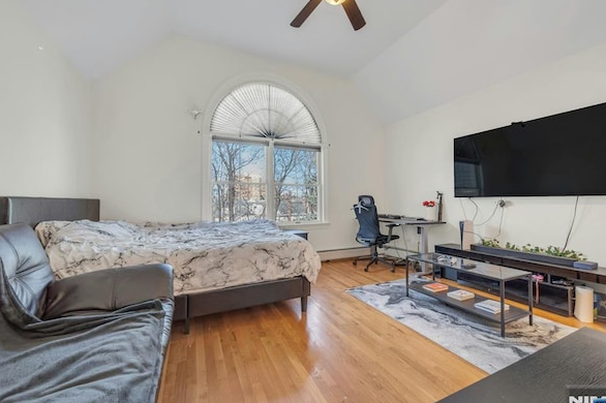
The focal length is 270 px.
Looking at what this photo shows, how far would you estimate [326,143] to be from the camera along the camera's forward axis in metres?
4.61

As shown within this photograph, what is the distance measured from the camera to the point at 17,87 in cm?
185

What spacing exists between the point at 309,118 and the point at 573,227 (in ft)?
12.0

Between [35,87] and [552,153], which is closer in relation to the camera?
[35,87]

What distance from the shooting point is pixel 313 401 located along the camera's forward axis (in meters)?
1.43

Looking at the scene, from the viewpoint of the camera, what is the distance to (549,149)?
109 inches

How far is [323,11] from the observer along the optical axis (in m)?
3.09

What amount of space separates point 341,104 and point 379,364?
415 cm

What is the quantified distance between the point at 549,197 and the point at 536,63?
1495 mm

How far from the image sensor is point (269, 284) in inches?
92.2

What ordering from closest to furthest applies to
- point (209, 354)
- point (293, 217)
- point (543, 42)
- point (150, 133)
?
1. point (209, 354)
2. point (543, 42)
3. point (150, 133)
4. point (293, 217)

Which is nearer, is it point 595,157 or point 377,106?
point 595,157

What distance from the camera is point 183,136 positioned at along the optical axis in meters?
3.70

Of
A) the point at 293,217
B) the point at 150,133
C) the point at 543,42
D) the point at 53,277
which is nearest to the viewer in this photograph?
the point at 53,277

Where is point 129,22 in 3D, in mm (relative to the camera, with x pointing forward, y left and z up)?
(2803, 1866, 1936)

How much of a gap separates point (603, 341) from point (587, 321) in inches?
68.5

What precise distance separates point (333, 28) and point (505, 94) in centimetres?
230

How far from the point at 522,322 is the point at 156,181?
427cm

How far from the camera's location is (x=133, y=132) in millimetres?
3451

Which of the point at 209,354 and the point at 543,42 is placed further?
the point at 543,42

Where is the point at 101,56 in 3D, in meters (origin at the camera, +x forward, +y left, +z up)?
(2.95, 2.28, 1.65)

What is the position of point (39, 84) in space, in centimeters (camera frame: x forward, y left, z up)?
(212, 214, 96)

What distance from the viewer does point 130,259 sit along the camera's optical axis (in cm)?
192
